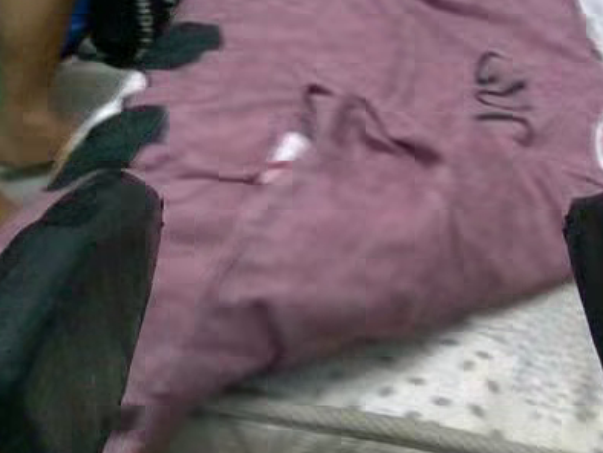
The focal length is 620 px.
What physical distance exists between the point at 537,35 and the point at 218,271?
0.390 m

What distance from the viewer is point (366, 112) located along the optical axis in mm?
398

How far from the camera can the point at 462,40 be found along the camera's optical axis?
53.8 centimetres

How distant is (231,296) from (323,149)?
0.396 feet

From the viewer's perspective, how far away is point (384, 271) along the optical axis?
0.295 metres

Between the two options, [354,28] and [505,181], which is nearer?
[505,181]

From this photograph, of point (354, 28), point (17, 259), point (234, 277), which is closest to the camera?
point (17, 259)

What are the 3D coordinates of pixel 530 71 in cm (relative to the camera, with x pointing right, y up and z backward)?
(18.4, 12.5, -48.8)

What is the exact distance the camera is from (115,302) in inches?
3.20

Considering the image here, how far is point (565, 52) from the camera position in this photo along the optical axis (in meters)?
0.506

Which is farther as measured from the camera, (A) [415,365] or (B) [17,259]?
(A) [415,365]

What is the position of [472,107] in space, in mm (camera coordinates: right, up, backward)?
(126, 88, -453)

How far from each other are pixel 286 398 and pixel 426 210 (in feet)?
0.381

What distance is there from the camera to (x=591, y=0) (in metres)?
0.652

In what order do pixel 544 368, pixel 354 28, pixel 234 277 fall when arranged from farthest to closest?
pixel 354 28 > pixel 544 368 > pixel 234 277

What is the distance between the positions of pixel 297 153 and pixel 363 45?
227mm

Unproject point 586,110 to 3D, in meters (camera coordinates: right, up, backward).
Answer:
(0.209, 0.084, -0.445)

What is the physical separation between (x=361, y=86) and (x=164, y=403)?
29.9 centimetres

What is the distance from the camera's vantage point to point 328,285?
0.285m

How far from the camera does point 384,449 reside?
0.303 meters

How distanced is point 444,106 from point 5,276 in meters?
0.429

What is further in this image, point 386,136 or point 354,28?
point 354,28

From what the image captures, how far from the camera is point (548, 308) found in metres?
0.357
